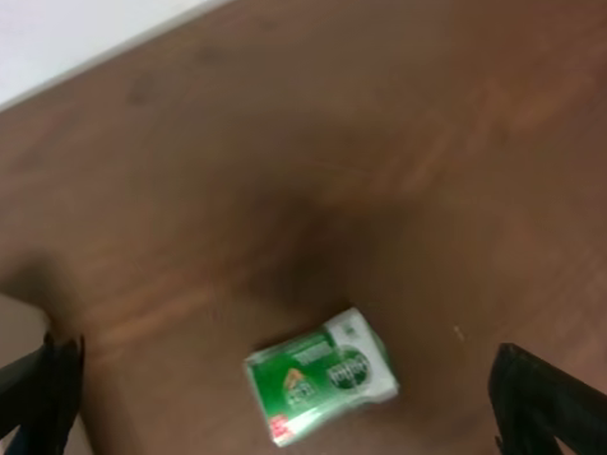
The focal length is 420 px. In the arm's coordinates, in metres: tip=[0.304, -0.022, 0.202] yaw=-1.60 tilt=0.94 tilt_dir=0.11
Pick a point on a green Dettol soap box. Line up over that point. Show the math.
Green Dettol soap box: pixel (320, 374)
Spot straight below the gripper: (343, 424)
Error right in the picture: about -0.011 m
Error up in the picture: about 0.029 m
Picture right, in the arm's axes = (cos(yaw), sin(yaw)) = (cos(-1.60), sin(-1.60)) = (-0.029, -1.000)
Picture up, in the arm's axes = (-sin(yaw), cos(yaw)) = (1.000, -0.029)
Move = error right * picture right + error up * picture up = -0.011 * (-0.029, -1.000) + 0.029 * (1.000, -0.029) = (0.029, 0.010) m
New position = tip + move = (0.304, -0.022) + (0.029, 0.010) = (0.333, -0.012) m
Length of the move = sqrt(0.029^2 + 0.010^2) = 0.031 m
Already lined up (within 0.02 m)? 0.031 >= 0.02, so no
